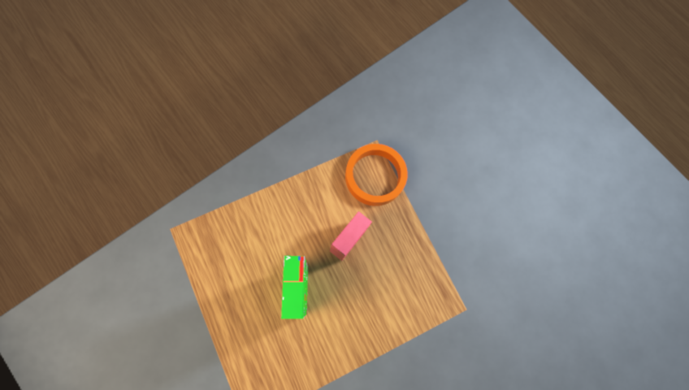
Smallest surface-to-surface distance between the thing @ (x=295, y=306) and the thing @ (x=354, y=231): 4.1 centimetres
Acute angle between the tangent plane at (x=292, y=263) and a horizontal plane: 0°
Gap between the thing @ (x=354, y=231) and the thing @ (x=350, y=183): 3.3 centimetres
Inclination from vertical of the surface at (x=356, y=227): 90°
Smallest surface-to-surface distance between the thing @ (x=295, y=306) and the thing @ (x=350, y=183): 13.1 centimetres
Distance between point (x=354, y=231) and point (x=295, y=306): 15.1 centimetres
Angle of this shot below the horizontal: 75°
